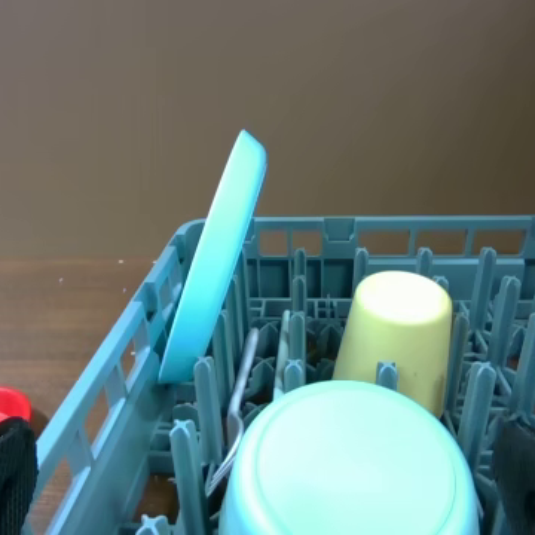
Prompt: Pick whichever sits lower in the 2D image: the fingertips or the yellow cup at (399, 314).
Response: the fingertips

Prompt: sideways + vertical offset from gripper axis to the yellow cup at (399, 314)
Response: right by 7.5 centimeters, down by 6.7 centimeters

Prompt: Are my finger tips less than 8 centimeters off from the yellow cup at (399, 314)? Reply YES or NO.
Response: NO

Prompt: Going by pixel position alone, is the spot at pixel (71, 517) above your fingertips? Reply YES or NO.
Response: NO

